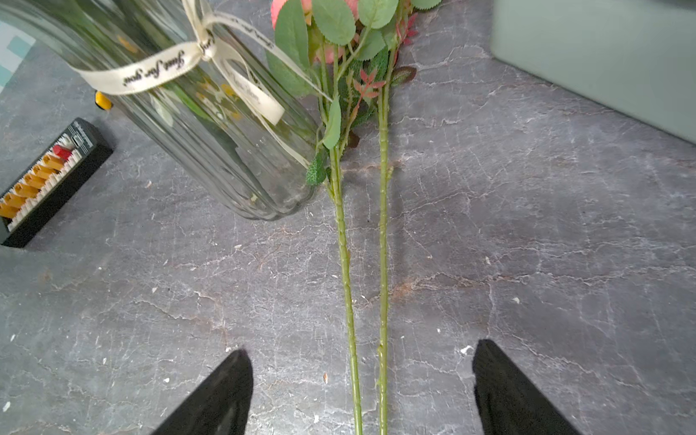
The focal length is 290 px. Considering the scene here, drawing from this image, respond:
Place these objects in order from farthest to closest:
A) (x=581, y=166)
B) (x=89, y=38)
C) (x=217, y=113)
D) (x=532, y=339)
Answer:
(x=581, y=166)
(x=532, y=339)
(x=217, y=113)
(x=89, y=38)

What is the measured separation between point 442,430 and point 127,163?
40.3cm

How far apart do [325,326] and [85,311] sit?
0.815 ft

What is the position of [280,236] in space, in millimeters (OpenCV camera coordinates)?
(-60, 15, 260)

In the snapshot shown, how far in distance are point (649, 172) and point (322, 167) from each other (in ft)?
0.775

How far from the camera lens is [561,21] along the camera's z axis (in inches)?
7.13

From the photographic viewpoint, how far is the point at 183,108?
0.155 m

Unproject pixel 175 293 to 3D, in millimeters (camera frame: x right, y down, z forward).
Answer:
(-158, 65, 270)

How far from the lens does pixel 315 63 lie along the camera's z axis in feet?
0.799

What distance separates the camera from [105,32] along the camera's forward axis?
11.7cm

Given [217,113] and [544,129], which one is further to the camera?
[544,129]

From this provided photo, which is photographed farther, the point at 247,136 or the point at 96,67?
the point at 247,136

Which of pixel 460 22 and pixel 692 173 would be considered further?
pixel 460 22

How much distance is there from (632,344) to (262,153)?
261 mm

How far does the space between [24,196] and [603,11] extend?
56.3cm

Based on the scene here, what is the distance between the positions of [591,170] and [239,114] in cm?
25.0

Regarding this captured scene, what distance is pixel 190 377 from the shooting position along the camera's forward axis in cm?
24.1

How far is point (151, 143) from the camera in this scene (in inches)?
13.49

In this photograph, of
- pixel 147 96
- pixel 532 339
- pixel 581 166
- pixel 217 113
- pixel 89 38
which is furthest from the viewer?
pixel 581 166

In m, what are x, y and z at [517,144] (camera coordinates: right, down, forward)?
(0.138, -0.055, 0.226)

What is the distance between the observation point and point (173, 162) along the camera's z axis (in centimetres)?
32.4

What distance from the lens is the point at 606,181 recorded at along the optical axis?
20.1 centimetres

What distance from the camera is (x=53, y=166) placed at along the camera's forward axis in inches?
13.51
